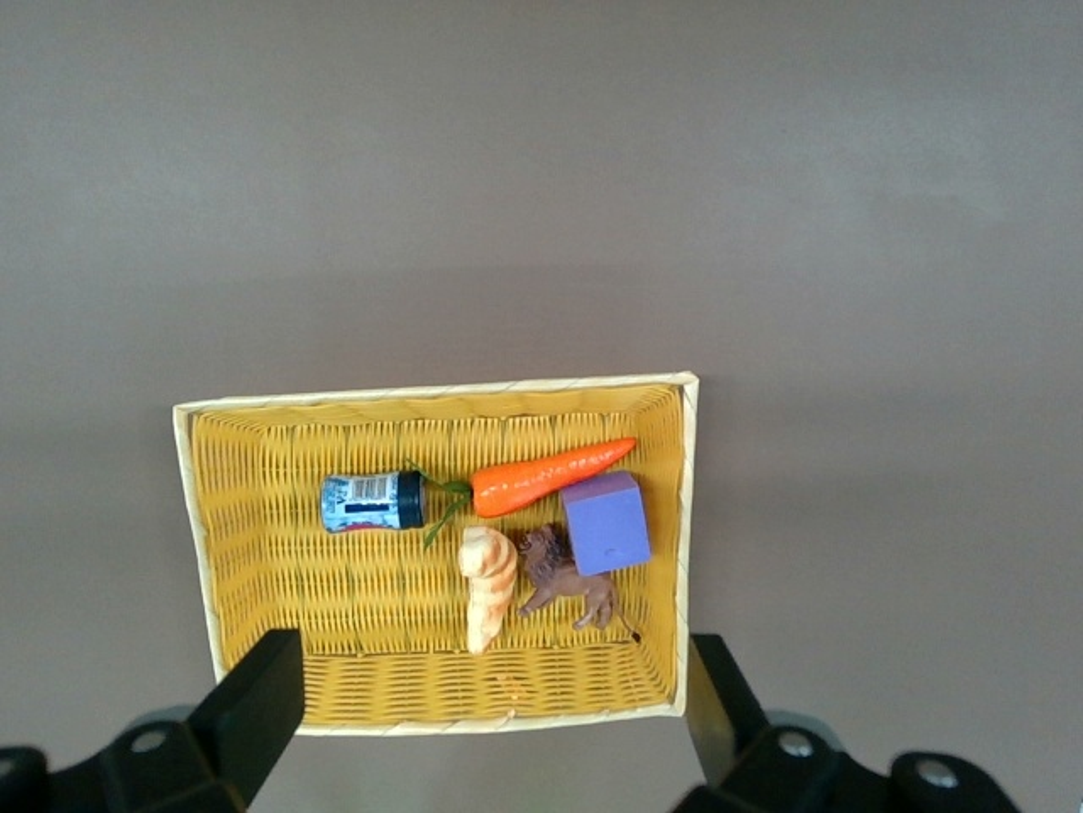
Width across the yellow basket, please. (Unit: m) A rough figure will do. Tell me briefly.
The true width of the yellow basket is 0.38 m.
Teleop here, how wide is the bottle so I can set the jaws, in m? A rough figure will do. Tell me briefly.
In reality, the bottle is 0.04 m wide.
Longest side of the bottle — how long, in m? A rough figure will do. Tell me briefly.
The maximum extent of the bottle is roughly 0.08 m.
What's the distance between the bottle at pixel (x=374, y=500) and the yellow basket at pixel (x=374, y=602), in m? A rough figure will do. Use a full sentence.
The 3D distance between the bottle at pixel (x=374, y=500) and the yellow basket at pixel (x=374, y=602) comes to 0.12 m.
